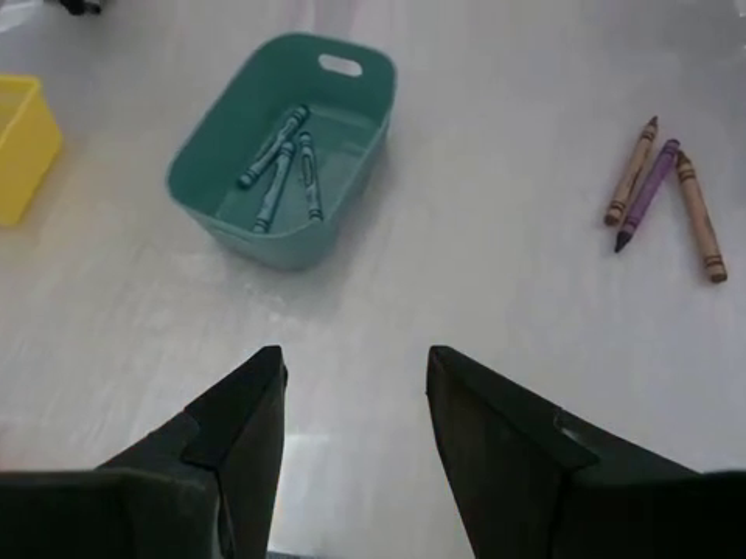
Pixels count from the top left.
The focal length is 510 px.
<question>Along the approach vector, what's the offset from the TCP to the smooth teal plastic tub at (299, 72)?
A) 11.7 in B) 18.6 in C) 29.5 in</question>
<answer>A</answer>
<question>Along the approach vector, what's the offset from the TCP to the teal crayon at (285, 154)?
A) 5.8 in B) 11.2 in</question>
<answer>B</answer>
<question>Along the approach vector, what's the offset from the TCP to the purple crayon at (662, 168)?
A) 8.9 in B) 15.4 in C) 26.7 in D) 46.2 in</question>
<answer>A</answer>
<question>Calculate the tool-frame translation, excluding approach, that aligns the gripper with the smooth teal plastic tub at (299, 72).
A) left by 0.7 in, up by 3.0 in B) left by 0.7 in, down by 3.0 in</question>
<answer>A</answer>
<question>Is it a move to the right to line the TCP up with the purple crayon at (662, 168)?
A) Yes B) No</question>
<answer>A</answer>
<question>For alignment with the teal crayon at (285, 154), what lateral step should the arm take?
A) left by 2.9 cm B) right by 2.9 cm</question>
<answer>A</answer>
